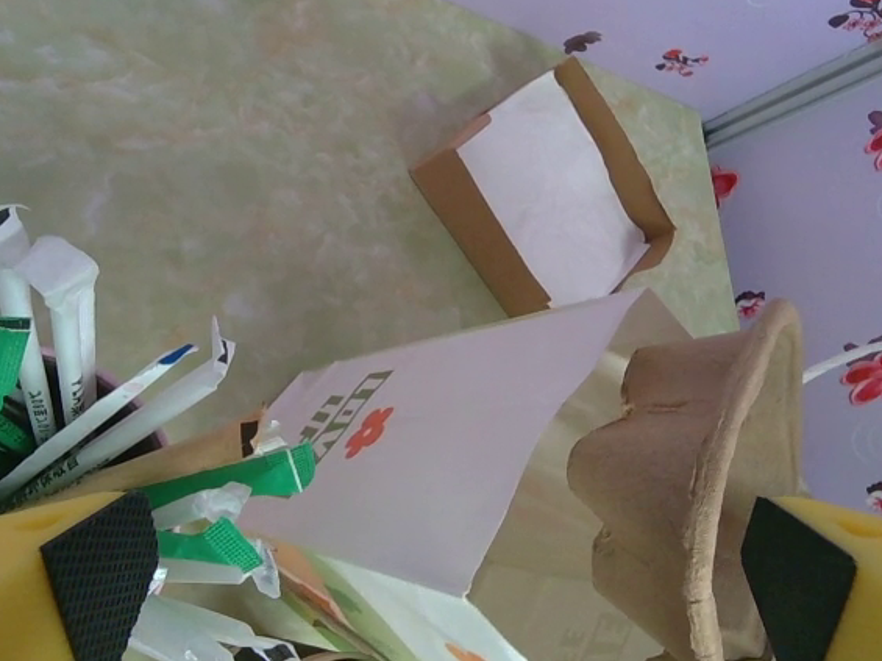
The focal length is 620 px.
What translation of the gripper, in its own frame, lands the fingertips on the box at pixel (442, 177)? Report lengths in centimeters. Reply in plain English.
The TCP reaches the box at pixel (442, 177) after a tool-frame translation of 0.7 cm to the left, 8.1 cm down and 39.4 cm forward.
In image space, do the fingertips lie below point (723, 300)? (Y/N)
Y.
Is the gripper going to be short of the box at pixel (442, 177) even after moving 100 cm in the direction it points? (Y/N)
N
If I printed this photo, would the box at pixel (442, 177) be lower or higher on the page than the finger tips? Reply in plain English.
In the photo, the box at pixel (442, 177) appears higher than the finger tips.
